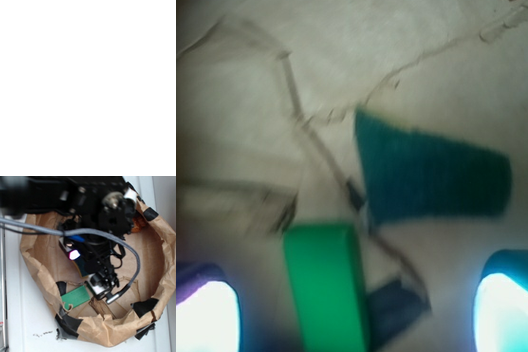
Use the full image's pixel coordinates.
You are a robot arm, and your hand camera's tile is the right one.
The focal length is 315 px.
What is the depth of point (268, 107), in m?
0.137
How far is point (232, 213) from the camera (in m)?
0.142
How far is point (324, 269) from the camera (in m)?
0.129
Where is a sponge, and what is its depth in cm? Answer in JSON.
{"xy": [434, 177], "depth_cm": 10.6}
